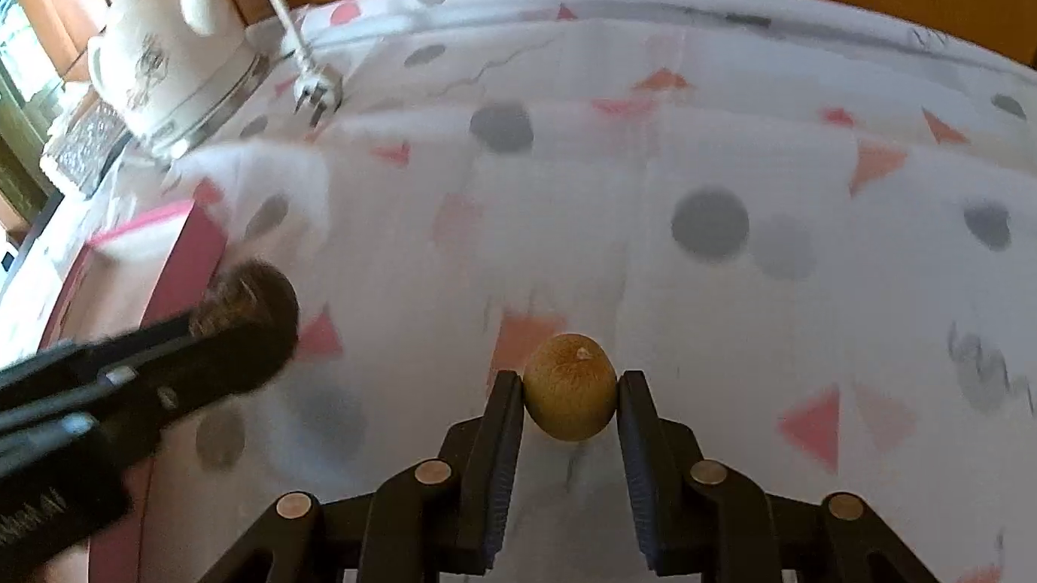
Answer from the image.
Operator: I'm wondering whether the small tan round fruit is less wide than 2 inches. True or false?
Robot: true
